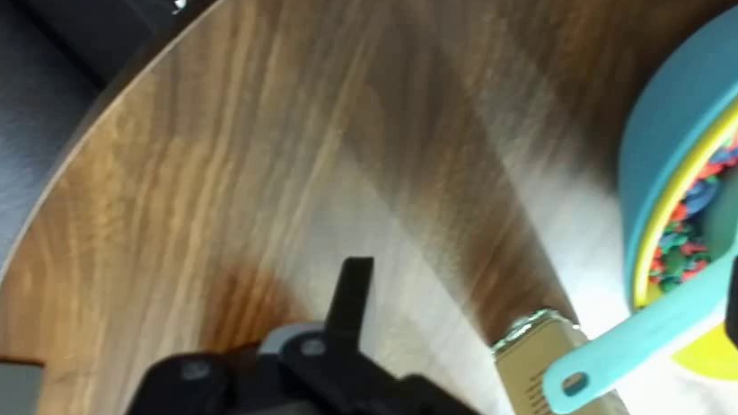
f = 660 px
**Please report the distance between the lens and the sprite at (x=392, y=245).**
I don't see the sprite anywhere in the frame.

**Locate a bowl and estimate the distance from the camera (m).**
(x=684, y=101), 0.204 m

**Do you think pixel (x=95, y=18) or pixel (x=434, y=167) is closer to the camera?**
pixel (x=434, y=167)

**Quick check: how far is pixel (x=447, y=99) from pixel (x=389, y=215)?**
0.058 m

